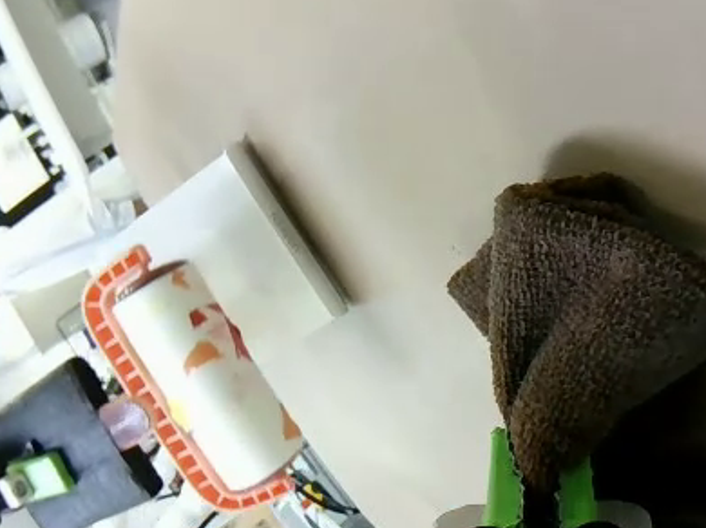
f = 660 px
Check whether the distance from the camera to point <413, 405> exceeds 200 mm.
yes
What's the camera's distance to point <259, 174>? Use millimetres.
344
Give the depth of point <647, 192> relative to the camera. Use millimetres.
135
So which is further, point <542, 147> or point <156, 91>?
point <156, 91>
Is point <426, 131> nearer the camera than point <587, 181>, or is it the reverse?
point <587, 181>
What is the true 3D distance from point <647, 192> to point <542, 147>? Use millimetres.
31
